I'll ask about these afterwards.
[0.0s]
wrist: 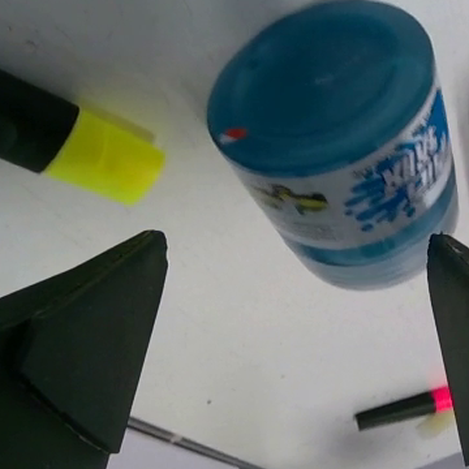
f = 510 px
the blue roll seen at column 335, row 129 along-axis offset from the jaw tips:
1.1 cm.
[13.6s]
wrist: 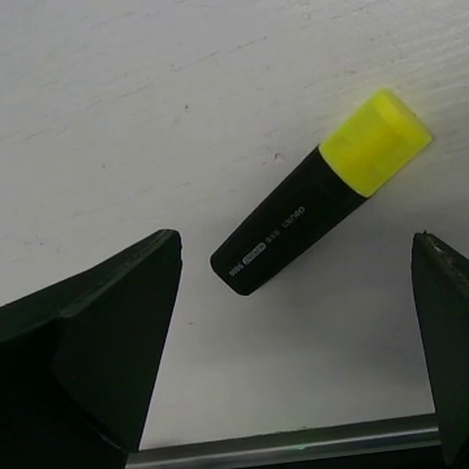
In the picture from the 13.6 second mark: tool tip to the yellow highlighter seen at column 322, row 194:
4.5 cm.
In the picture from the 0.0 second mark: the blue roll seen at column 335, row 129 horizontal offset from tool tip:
Right: 1.1 cm.
